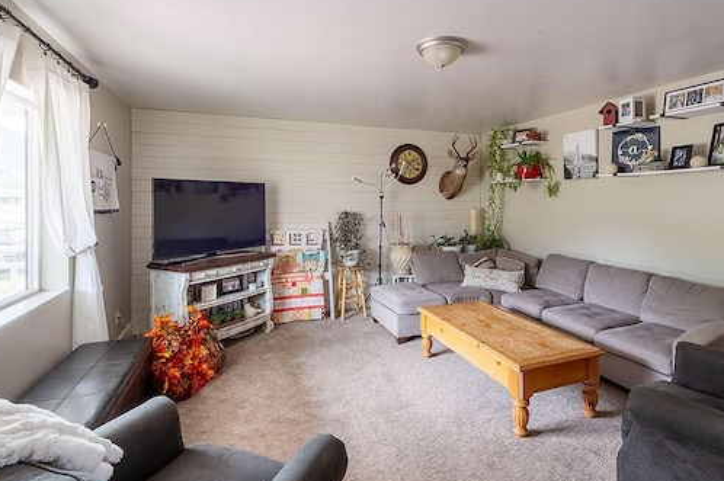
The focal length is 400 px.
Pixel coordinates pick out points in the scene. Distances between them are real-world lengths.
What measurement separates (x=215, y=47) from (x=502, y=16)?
1.75m

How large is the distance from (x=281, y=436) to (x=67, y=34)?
2667 mm

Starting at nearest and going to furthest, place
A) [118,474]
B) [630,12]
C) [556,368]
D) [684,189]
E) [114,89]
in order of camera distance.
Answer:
[118,474] < [630,12] < [556,368] < [684,189] < [114,89]

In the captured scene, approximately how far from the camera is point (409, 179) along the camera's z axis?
17.2 feet

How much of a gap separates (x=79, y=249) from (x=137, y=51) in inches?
51.9

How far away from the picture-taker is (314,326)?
4556mm

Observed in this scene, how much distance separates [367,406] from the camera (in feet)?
9.02

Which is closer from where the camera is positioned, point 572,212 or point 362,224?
point 572,212

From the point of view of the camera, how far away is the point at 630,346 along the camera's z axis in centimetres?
261

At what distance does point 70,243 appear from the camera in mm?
2650

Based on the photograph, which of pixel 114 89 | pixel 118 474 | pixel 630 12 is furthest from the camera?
pixel 114 89

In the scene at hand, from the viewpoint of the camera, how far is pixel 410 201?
17.5ft

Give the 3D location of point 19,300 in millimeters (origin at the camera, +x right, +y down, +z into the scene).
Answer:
(-1925, 334, 2496)

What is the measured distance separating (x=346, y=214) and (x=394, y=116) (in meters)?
1.27

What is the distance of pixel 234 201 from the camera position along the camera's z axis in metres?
4.31

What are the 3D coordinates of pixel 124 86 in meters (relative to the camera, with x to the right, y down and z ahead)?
(-1.97, -1.30, 3.56)

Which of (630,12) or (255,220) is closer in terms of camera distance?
(630,12)

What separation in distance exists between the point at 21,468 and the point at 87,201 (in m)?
2.37

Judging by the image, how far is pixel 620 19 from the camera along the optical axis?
6.64ft

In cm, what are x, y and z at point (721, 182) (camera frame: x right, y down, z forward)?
(275, -44, 283)

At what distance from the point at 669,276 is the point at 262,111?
4.16 meters

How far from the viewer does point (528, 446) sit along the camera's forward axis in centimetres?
221

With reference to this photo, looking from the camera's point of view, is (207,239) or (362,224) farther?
(362,224)
